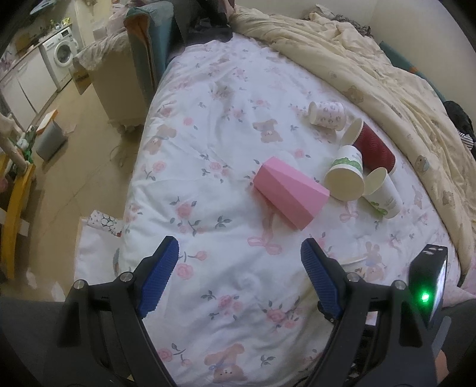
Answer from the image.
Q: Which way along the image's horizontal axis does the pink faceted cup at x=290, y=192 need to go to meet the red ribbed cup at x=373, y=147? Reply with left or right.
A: right
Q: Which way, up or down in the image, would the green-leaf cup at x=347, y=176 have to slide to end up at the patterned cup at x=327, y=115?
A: up
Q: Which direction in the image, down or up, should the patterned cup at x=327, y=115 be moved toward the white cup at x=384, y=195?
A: down
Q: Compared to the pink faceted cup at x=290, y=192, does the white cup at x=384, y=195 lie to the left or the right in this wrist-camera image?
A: right
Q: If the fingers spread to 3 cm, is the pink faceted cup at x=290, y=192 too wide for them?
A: yes
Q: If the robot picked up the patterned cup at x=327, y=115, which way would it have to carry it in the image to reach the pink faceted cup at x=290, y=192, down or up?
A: down
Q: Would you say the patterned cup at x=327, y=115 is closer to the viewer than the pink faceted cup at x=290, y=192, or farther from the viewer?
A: farther
